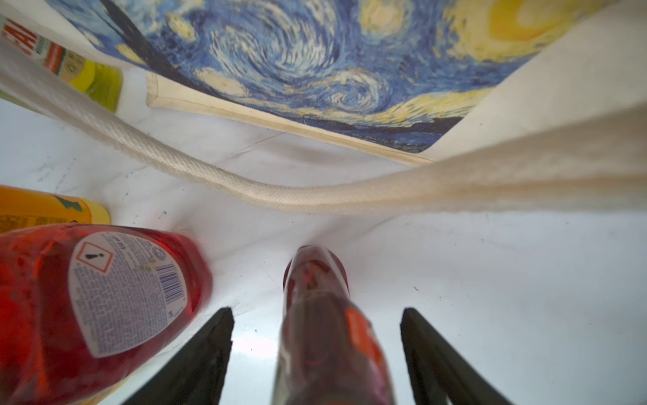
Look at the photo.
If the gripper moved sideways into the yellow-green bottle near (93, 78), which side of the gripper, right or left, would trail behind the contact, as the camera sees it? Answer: right
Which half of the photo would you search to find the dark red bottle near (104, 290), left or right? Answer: left
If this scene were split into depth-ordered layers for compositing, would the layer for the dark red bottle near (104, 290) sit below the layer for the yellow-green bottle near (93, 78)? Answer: no
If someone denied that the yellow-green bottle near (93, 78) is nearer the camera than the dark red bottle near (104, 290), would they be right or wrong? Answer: right
